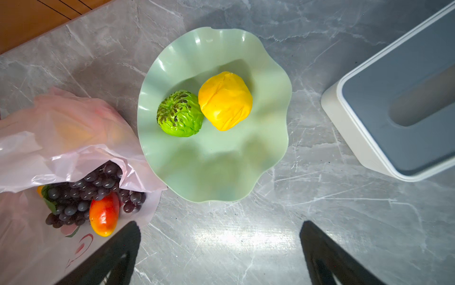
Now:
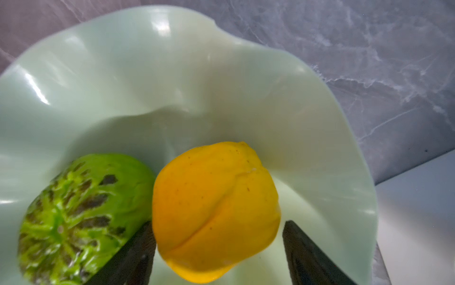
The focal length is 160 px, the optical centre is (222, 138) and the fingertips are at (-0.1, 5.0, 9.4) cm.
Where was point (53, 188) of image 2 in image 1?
[168, 98]
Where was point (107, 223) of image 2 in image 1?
[186, 102]
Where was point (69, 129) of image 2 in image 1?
[171, 84]
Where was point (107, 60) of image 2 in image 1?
[182, 53]
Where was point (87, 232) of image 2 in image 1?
[181, 104]
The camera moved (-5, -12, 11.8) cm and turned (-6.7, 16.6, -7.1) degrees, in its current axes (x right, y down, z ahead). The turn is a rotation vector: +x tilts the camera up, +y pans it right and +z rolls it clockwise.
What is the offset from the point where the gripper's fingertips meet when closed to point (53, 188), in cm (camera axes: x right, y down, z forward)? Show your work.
In image 1: (168, 98)
Lens distortion: small
With the camera's turn undone = (168, 98) rotated by (6.7, -16.6, 7.1) degrees = (113, 58)
Shift in y = 58 − 188 = -130 px
Pixels from centre = 58 − 138 = -80 px
Depth = (focal length × move down − pixels from centre × move ahead) ÷ shift = (160 × (-12) − (-80) × 11.8) ÷ (-130) = (-1920 − (-944)) ÷ (-130) = -976 ÷ (-130) = 7.5 cm
Right of the camera ≈ -8.0 cm
Down from the camera ≈ 2.2 cm
Offset = (right, down, depth) − fingertips = (-8.0, 2.2, 7.5) − (-0.1, 5.0, 9.4) = (-7.9, -2.8, -1.9) cm
Is that point where the fingertips would close? no
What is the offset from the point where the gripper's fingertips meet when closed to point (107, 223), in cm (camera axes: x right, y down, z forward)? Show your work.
In image 1: (186, 102)
Lens distortion: small
With the camera's turn undone = (186, 102) rotated by (6.7, -16.6, 7.1) degrees = (137, 68)
Shift in y = 68 − 223 = -155 px
Pixels from centre = 68 − 138 = -70 px
Depth = (focal length × move down − pixels from centre × move ahead) ÷ shift = (160 × (-12) − (-70) × 11.8) ÷ (-155) = (-1920 − (-826)) ÷ (-155) = -1094 ÷ (-155) = 7.1 cm
Right of the camera ≈ -5.0 cm
Down from the camera ≈ 3.5 cm
Offset = (right, down, depth) − fingertips = (-5.0, 3.5, 7.1) − (-0.1, 5.0, 9.4) = (-4.9, -1.5, -2.3) cm
Is that point where the fingertips would close? no
